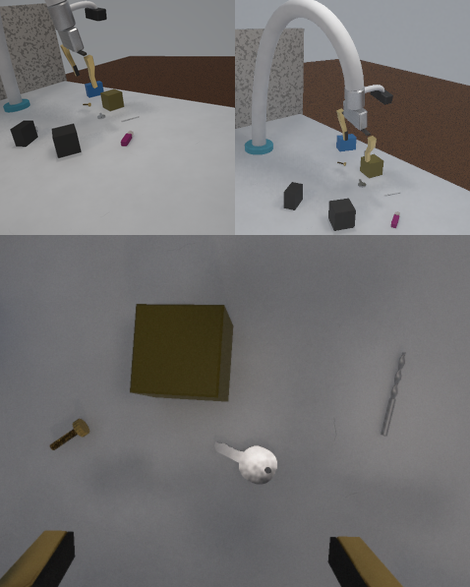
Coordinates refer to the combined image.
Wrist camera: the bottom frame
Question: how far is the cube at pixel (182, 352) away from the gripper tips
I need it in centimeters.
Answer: 10.2 centimeters.

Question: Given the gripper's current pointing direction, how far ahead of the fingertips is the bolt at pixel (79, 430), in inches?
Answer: 4.6 inches.

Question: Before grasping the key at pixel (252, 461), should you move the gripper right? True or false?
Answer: True.

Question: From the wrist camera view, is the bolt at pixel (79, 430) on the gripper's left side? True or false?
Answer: True.

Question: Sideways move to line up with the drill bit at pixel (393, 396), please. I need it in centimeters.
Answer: Right: 11.1 centimeters.

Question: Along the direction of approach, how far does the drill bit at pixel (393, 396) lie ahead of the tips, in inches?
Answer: 3.8 inches.

